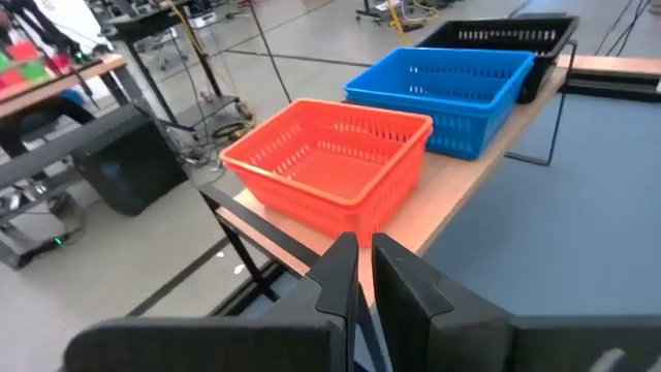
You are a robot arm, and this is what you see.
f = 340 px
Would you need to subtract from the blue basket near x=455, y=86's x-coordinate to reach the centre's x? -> Yes.
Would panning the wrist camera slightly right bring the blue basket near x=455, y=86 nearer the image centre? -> Yes.
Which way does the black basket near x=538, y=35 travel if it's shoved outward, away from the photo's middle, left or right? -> Right.
